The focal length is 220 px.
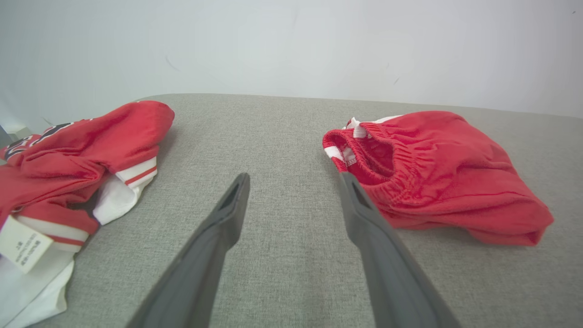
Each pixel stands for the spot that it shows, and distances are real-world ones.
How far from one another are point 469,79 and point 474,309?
2.160 ft

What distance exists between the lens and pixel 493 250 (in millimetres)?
178

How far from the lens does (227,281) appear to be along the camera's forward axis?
15.6cm

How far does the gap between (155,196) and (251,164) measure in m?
0.10

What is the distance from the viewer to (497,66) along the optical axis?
1.823 feet

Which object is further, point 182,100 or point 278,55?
point 278,55

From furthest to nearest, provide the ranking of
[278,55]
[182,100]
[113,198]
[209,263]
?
[278,55] → [182,100] → [113,198] → [209,263]

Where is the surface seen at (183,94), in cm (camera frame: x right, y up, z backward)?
(-22.0, 15.9, -43.5)

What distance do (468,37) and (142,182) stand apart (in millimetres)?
740

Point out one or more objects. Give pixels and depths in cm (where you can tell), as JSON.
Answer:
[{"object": "shorts", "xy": [447, 172], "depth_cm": 17.0}, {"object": "jersey", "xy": [77, 150]}]

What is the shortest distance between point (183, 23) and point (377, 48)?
47.7 cm

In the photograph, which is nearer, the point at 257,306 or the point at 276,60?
the point at 257,306

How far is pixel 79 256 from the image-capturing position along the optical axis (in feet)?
0.54

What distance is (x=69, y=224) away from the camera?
155mm

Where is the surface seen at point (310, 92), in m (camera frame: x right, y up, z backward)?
(0.048, 0.227, -0.610)

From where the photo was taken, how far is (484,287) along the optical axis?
0.16 meters

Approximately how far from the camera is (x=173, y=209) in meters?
0.20

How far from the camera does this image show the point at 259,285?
0.15 m
